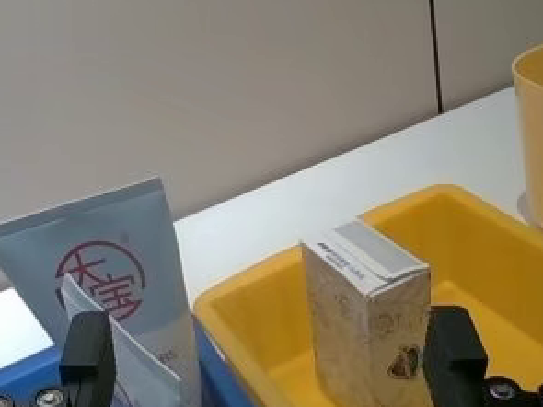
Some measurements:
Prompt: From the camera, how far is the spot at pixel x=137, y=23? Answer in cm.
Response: Maybe 53.5 cm.

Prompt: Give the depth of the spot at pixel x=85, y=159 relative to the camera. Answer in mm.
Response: The camera is 554 mm from the spot at pixel x=85, y=159.

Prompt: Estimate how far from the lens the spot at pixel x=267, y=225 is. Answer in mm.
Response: Close to 586 mm.

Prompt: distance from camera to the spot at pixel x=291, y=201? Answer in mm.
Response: That's 614 mm.

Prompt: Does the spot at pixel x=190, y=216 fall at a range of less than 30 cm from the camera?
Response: no

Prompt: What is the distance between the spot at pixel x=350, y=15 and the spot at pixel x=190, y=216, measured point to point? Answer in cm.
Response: Looks like 21.7 cm.

